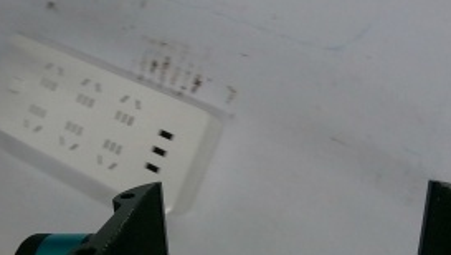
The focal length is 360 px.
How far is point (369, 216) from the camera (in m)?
0.27
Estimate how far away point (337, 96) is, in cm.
27.8
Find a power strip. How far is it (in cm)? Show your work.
Position in the image: (99, 125)
Edges: (79, 173), (119, 76)
Size in the image = sqrt((119 - 79)^2 + (173 - 76)^2) = 105 px
True size: about 8.6 cm
Depth = focal length * true size / size in the image = 360 * 8.6 / 105 = 29.5 cm
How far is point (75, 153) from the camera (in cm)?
29.8
